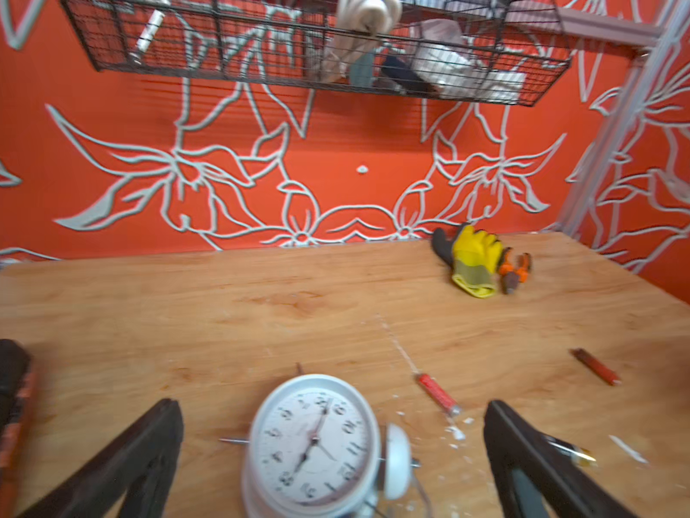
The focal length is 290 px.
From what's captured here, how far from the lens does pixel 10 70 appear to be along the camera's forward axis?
0.336 meters

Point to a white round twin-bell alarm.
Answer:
(314, 444)

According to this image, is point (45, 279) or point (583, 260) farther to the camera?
point (583, 260)

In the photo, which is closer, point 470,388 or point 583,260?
point 470,388

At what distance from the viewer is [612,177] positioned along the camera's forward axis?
27.16 inches

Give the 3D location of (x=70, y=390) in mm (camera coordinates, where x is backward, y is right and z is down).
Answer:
(-291, -279, 124)

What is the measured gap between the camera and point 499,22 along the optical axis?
1.488ft

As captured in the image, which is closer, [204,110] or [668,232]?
[204,110]

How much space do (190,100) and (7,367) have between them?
0.355 metres

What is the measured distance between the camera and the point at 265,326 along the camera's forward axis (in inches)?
15.25

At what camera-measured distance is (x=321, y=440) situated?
233 millimetres

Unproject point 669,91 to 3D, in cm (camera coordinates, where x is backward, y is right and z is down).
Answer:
(-58.7, 65.5, -31.7)

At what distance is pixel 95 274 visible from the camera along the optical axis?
427 mm

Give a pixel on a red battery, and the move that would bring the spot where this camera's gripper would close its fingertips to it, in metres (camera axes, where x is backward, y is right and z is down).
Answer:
[438,395], offset (-0.222, 0.102, 0.089)

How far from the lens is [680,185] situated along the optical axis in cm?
58.1

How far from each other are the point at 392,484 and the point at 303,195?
437 mm

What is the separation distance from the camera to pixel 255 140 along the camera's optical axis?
0.470 m

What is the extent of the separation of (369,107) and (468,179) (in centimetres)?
28.0

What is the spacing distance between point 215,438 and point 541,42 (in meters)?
0.762
